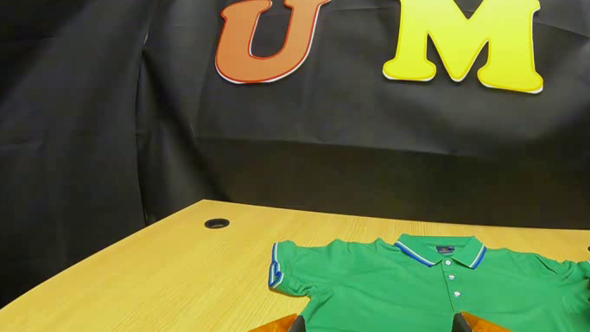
At what distance from the camera does pixel column 552, row 30 appear? Tell me briefly.

Estimated at 36.0 centimeters.

At what distance from the camera does pixel column 395, row 42 appear? Tell me briefly.

Approximately 52.1 centimeters.

Estimate depth: pixel column 386, row 241. Tell me briefly.

Its depth is about 48.6 centimeters.

